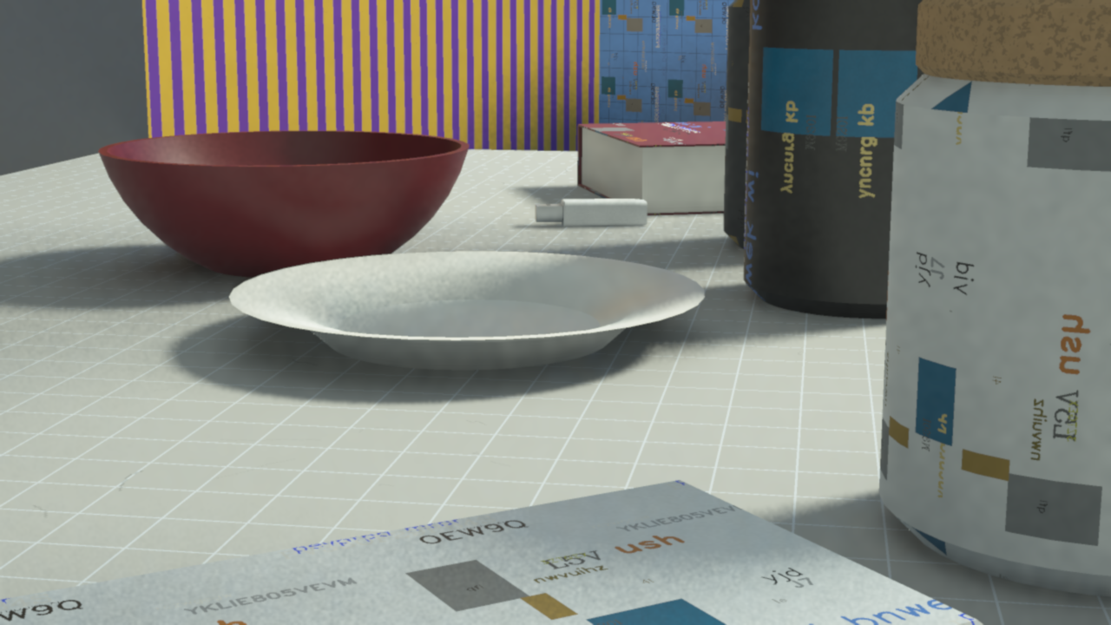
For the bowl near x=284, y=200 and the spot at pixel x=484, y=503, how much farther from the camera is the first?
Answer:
8.5 inches.
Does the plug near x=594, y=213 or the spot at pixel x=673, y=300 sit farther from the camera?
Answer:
The plug near x=594, y=213.
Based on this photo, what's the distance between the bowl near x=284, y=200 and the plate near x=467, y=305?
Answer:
3.2 inches.
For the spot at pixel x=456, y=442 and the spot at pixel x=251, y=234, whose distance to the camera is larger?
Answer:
The spot at pixel x=251, y=234.
